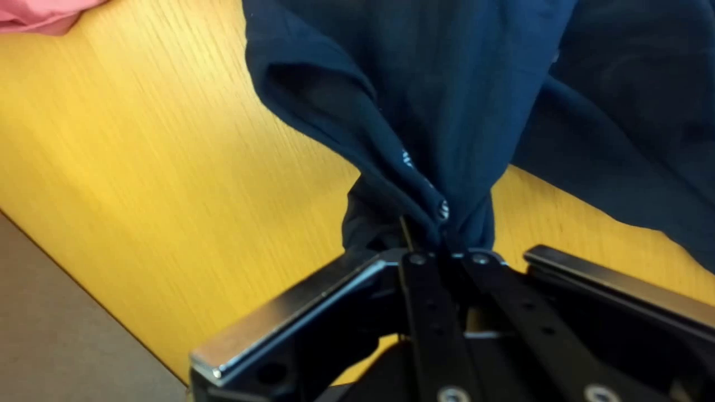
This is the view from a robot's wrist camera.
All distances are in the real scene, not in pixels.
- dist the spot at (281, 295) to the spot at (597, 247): 31.7 centimeters
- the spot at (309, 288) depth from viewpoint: 11.1 centimeters
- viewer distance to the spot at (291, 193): 34.5 centimeters
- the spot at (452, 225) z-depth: 15.7 centimeters
